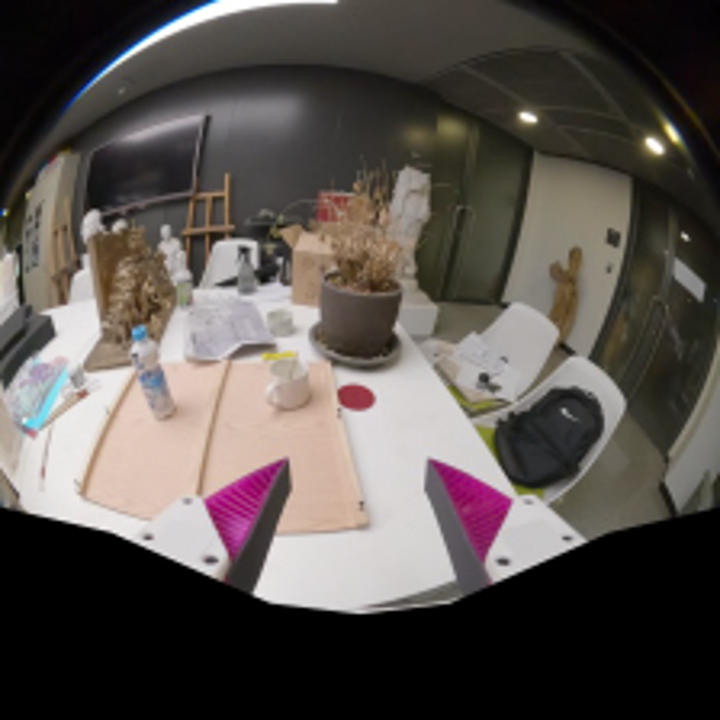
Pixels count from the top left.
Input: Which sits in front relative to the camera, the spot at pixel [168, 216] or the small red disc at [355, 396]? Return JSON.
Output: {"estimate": "small red disc at [355, 396]"}
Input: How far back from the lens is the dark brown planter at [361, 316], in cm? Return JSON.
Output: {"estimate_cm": 68.7}
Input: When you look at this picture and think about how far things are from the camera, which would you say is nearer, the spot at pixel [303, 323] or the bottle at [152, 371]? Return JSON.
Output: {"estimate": "bottle at [152, 371]"}
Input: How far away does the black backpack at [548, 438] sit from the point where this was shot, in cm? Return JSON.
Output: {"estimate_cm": 78.9}
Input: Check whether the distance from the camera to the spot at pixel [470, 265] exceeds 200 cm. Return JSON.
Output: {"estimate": true}
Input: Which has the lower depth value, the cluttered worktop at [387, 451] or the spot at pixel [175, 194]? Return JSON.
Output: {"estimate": "cluttered worktop at [387, 451]"}
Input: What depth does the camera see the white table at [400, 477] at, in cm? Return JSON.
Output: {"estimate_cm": 48.1}
